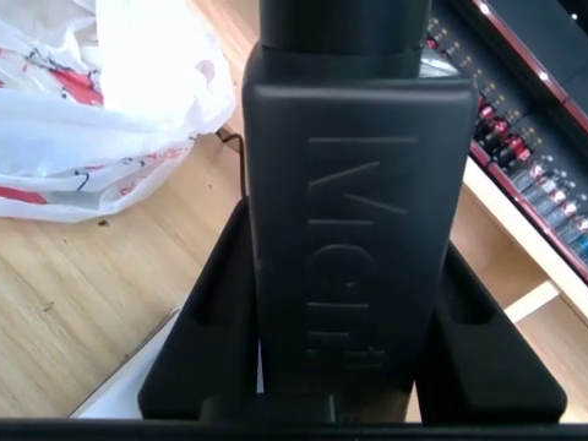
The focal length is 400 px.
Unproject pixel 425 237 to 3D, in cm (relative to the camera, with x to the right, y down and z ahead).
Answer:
(2.2, 0.3, 6.6)

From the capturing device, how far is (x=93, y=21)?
347mm

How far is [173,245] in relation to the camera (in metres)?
0.256

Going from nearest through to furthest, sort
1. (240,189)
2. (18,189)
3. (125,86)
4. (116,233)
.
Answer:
(18,189)
(116,233)
(125,86)
(240,189)

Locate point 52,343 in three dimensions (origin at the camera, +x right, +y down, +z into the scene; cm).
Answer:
(-9.4, 4.8, 15.6)

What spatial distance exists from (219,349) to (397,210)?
41 millimetres

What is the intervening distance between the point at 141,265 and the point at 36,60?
18.7cm

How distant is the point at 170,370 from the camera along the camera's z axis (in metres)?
0.070

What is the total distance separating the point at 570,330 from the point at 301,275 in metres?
0.538

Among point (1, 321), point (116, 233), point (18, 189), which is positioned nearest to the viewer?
point (1, 321)

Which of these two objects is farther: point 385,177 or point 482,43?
point 482,43

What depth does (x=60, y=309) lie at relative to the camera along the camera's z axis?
0.168 meters

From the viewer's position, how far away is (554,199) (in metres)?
1.871

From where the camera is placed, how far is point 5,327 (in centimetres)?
14.7

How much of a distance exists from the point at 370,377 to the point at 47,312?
0.462 ft

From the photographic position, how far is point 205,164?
38.3 cm

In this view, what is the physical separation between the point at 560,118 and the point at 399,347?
2.155 meters

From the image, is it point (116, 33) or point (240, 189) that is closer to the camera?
point (116, 33)

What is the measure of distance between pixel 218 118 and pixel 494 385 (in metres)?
0.272

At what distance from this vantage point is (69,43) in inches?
12.89

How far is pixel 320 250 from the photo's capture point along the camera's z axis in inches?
2.69

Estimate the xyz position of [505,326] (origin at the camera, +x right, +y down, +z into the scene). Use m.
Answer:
(0.042, 0.021, 0.079)

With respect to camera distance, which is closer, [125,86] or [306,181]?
[306,181]
